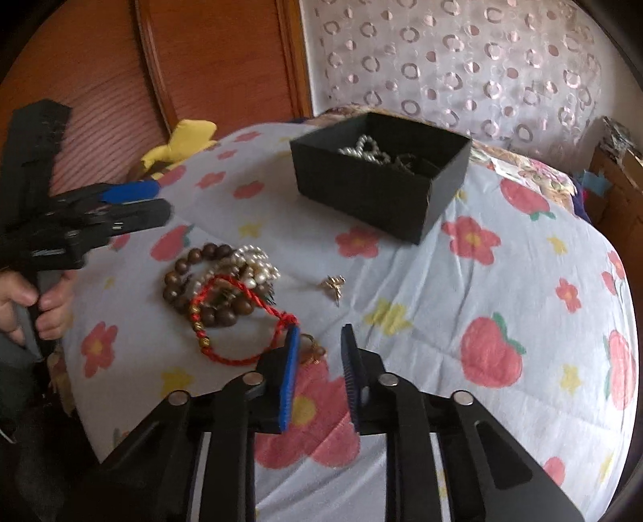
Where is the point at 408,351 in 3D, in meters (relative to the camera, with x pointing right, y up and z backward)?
(0.050, -0.045, -0.128)

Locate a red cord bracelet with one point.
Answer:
(237, 317)

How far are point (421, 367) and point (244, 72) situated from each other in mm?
1167

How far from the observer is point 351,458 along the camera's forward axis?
0.310 ft

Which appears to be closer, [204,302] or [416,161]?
[204,302]

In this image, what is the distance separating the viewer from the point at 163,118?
0.61 metres

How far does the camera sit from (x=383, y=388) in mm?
72

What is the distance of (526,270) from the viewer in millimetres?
151

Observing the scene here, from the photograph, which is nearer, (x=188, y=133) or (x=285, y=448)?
(x=285, y=448)

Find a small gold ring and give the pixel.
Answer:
[312, 351]

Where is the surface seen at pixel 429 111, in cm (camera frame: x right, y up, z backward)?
(84.8, 124.8, -150.2)

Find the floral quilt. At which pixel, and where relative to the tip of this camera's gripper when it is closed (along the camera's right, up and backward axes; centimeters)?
(502, 281), offset (13.5, 2.9, -1.8)

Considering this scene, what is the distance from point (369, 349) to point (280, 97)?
128.3cm

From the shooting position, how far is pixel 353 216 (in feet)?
0.67

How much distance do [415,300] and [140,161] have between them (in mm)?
701

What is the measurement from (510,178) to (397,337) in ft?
3.30

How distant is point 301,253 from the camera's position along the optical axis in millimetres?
183

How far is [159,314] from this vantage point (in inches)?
6.24

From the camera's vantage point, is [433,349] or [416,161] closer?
[433,349]

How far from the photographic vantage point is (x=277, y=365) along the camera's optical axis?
84 mm
